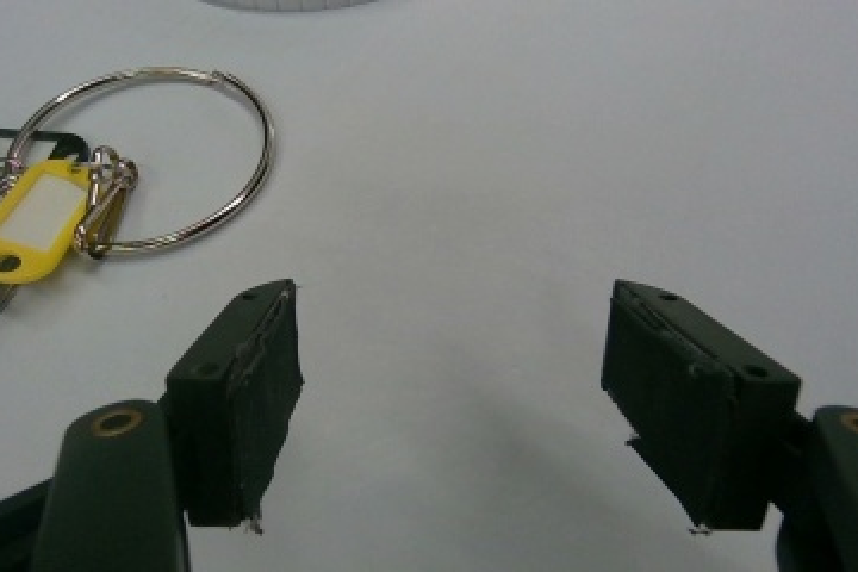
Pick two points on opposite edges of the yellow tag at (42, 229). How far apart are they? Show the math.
True size ≈ 2.4 cm
Opposite edges: (5, 198), (65, 249)
Apparent size = sqrt((65 - 5)^2 + (249 - 198)^2) = 79 px
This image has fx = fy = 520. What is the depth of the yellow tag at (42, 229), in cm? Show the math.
Depth = focal length * true size / apparent size = 520 * 2.4 / 79 = 15.8 cm
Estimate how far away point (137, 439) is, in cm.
6.0
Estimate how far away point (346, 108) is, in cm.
19.2
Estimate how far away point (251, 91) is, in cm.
19.1
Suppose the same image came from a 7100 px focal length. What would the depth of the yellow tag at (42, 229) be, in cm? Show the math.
Depth = focal length * true size / apparent size = 7100 * 2.4 / 79 = 215.7 cm
